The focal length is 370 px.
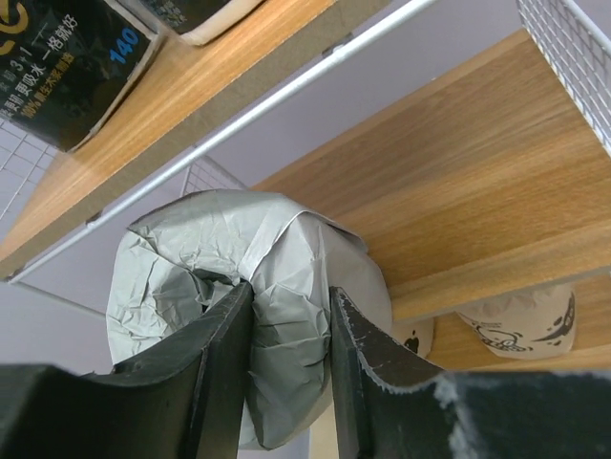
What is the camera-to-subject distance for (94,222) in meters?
0.162

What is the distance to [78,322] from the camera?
0.340 metres

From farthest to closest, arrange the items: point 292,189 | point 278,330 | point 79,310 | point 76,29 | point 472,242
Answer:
1. point 292,189
2. point 79,310
3. point 472,242
4. point 76,29
5. point 278,330

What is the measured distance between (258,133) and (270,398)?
387 mm

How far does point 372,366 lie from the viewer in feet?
0.236

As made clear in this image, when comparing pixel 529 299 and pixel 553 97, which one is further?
pixel 529 299

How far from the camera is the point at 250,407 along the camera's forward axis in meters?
0.122

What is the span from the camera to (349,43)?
0.095 m

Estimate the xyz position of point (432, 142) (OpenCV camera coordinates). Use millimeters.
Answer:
(87, -65, 266)

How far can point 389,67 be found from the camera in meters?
0.398

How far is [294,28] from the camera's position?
3.76 inches

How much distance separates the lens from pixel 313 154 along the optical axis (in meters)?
0.357

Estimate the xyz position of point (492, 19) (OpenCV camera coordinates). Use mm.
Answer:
(172, -202, 350)

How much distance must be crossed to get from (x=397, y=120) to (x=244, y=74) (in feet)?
0.734

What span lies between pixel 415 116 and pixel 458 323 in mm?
258

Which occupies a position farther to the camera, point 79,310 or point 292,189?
point 292,189

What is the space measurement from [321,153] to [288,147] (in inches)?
5.64

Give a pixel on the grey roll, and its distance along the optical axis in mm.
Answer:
(205,258), 144 mm
